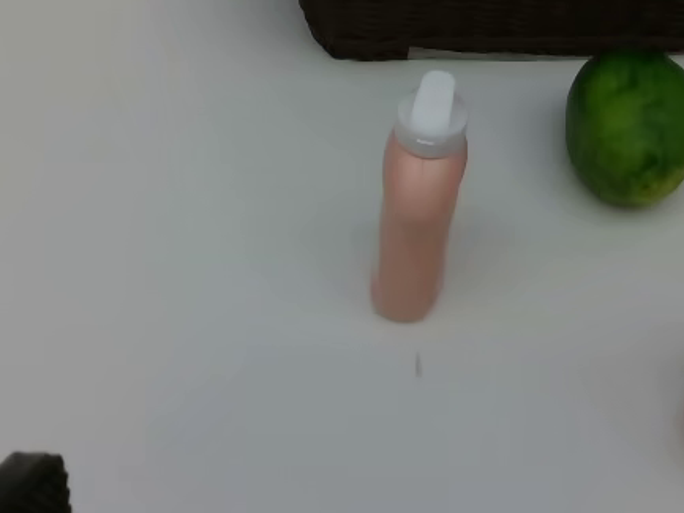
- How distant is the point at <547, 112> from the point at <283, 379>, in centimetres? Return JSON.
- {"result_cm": 20.7}
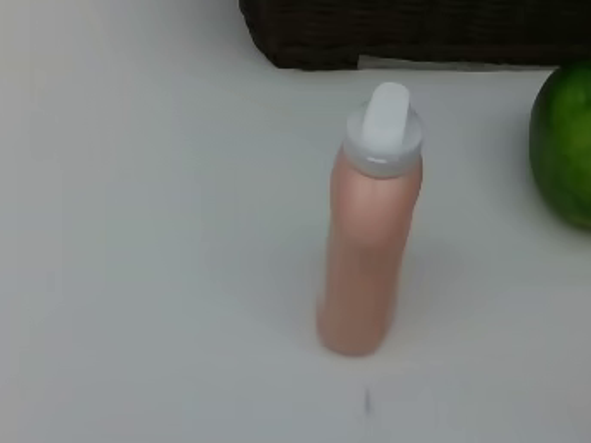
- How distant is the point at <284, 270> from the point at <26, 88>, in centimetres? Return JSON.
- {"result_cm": 16.5}
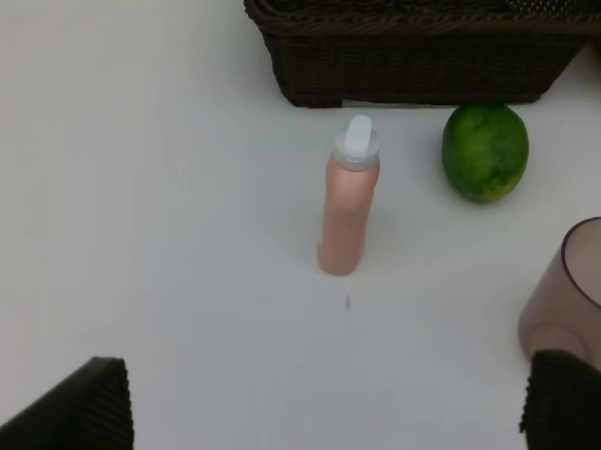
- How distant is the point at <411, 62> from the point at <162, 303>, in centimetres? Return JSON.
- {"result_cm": 27.0}
